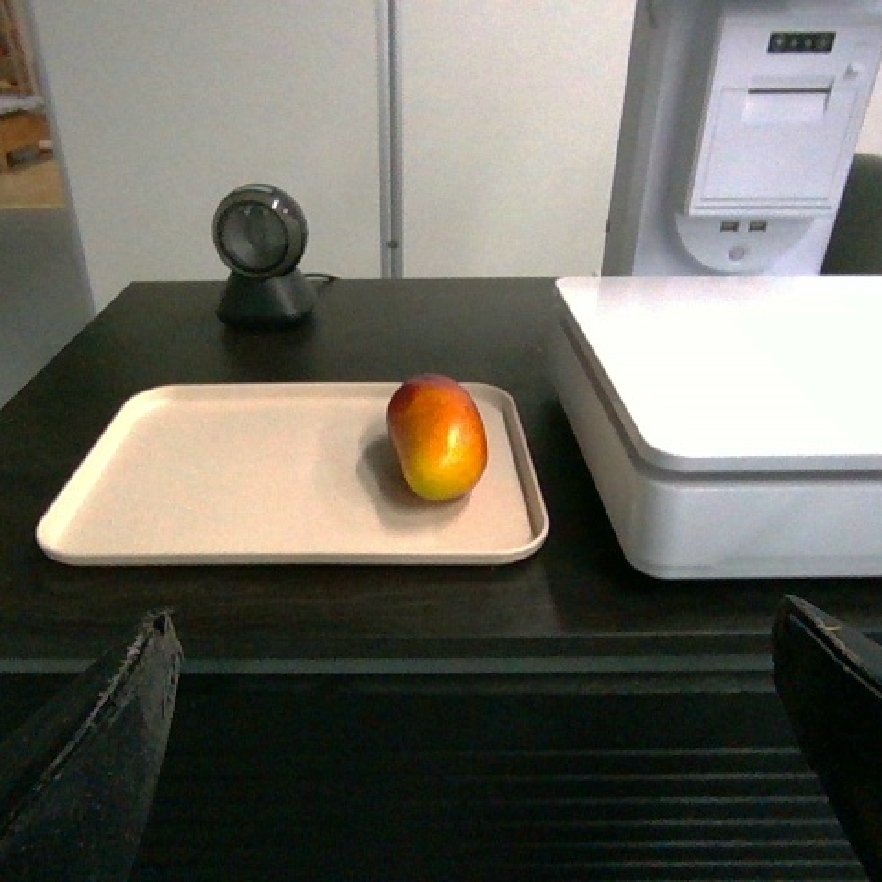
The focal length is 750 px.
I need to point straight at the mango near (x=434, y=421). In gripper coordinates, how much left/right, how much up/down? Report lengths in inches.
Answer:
You'd move 0.5 in right and 5.6 in down.
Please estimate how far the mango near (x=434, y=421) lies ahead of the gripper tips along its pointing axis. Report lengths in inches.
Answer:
12.9 in more.
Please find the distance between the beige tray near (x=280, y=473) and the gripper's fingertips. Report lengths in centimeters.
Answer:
About 41.4 cm straight-line.
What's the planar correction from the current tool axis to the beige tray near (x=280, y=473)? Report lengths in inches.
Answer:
It's 3.5 in left and 7.7 in down.
